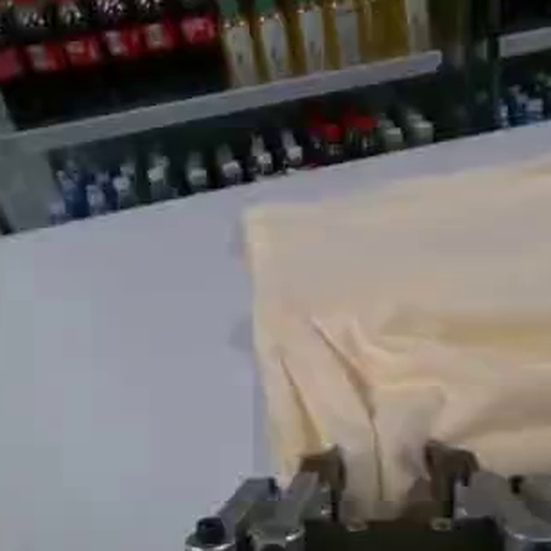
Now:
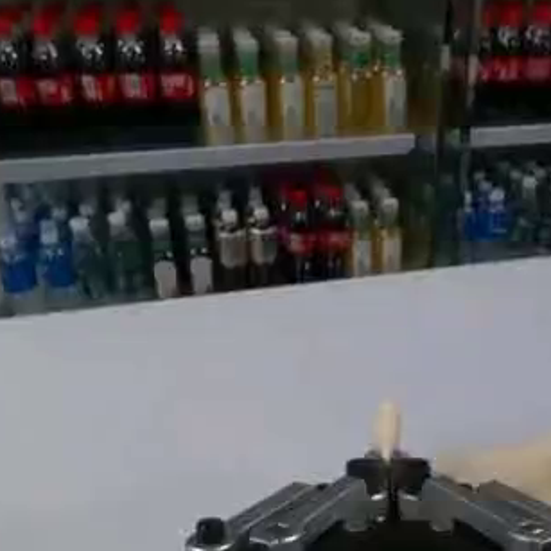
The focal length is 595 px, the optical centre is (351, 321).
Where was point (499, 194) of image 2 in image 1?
[537, 105]
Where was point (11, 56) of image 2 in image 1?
[39, 22]
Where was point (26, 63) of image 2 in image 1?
[52, 27]
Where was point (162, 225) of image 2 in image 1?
[200, 175]
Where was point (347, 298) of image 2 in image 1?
[374, 172]
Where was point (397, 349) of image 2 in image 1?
[425, 203]
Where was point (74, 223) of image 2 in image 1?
[117, 183]
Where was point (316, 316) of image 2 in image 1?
[344, 189]
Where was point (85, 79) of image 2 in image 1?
[109, 36]
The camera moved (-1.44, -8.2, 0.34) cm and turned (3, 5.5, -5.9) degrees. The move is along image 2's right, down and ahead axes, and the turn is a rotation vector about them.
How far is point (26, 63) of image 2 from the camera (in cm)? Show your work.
Same point in image 1: (52, 27)
Lens distortion: small
Corrected for the turn = (52, 27) rotated by (-3, -5.5, 5.9) degrees = (18, 18)
Parallax in y = 18 − 63 = -45 px
Pixels from centre = 18 − 321 = -303 px
Depth = (focal length × move down − pixels from centre × move ahead) ÷ parallax = (595 × (-8.2) − (-303) × 0.34) ÷ (-45) = (-4879 − (-103.02)) ÷ (-45) = -4775.98 ÷ (-45) = 106.1 cm
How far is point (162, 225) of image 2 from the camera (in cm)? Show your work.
Same point in image 1: (200, 175)
Lens distortion: small
Corrected for the turn = (200, 175) rotated by (-3, -5.5, 5.9) degrees = (155, 186)
Parallax in y = 186 − 225 = -39 px
Pixels from centre = 186 − 321 = -135 px
Depth = (focal length × move down − pixels from centre × move ahead) ÷ parallax = (595 × (-8.2) − (-135) × 0.34) ÷ (-39) = (-4879 − (-45.9)) ÷ (-39) = -4833.1 ÷ (-39) = 123.9 cm
